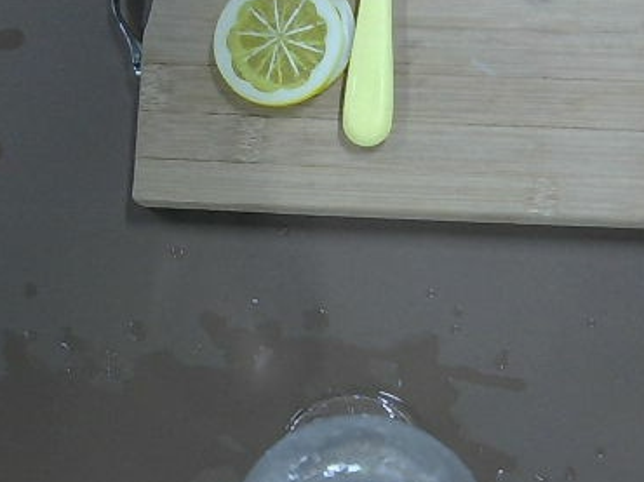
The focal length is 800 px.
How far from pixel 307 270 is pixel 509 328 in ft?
0.32

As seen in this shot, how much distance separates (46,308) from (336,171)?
0.15 meters

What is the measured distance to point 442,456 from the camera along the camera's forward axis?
22.0 centimetres

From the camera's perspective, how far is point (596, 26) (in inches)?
14.65

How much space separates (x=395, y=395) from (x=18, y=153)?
0.21 meters

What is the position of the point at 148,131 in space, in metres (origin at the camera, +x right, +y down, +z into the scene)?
(-0.080, -0.051, 0.372)

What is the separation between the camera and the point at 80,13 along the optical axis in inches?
15.62

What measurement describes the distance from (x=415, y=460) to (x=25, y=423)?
0.24 m

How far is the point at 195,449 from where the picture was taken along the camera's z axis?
1.216 feet

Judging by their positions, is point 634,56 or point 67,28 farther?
point 67,28

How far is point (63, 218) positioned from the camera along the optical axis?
385 mm

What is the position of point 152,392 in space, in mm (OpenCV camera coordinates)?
(-80, 71, 375)

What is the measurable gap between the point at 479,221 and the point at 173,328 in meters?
0.15

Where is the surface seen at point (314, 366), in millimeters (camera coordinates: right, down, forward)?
(-4, 59, 374)

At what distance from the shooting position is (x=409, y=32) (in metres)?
0.37

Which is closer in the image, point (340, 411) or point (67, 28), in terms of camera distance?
point (340, 411)

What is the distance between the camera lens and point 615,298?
1.224ft

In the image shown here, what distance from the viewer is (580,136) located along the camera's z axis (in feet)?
1.20

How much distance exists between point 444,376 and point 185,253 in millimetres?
135

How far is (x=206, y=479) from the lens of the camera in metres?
0.37
